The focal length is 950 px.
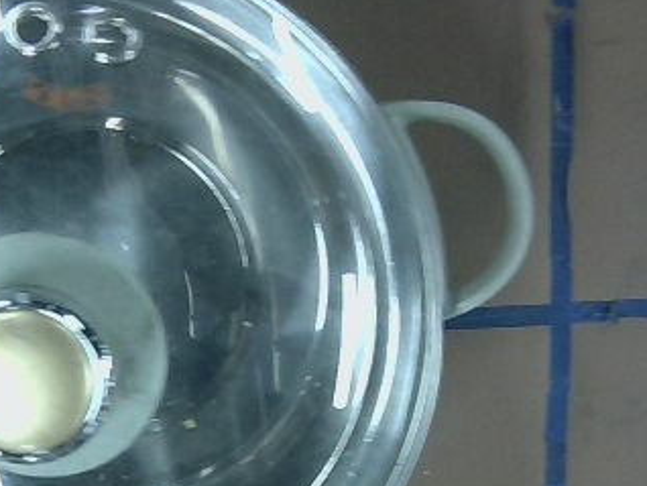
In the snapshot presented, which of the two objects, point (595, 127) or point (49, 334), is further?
point (595, 127)

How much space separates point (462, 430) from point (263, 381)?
0.404 feet

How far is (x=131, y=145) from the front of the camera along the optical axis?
362 millimetres

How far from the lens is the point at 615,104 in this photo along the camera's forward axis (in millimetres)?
436

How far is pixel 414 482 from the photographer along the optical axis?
0.447 meters

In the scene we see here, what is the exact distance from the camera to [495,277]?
35.4 centimetres

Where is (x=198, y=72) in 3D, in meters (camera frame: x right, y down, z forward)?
(-0.044, -0.059, 0.334)

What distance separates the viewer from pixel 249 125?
341mm

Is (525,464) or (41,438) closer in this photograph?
(41,438)

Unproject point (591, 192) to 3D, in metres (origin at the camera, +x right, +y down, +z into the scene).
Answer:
(0.119, -0.022, 0.440)

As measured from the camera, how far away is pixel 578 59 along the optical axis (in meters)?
0.432

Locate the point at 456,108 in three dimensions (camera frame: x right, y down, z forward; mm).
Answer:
(43, -43, 318)

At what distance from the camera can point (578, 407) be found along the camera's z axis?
45.1 centimetres

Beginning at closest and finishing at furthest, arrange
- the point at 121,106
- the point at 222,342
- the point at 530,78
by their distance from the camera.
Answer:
the point at 121,106
the point at 222,342
the point at 530,78

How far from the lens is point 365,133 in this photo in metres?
0.305

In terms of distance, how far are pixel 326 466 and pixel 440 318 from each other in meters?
0.064

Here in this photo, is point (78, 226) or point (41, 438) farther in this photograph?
point (78, 226)

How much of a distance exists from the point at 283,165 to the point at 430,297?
7.4 cm

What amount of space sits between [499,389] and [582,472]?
0.193 ft

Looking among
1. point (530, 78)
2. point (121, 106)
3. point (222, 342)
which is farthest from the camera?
point (530, 78)

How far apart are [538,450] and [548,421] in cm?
1.5

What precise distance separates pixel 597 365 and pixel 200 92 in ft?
0.754

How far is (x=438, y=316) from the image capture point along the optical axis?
31.0cm
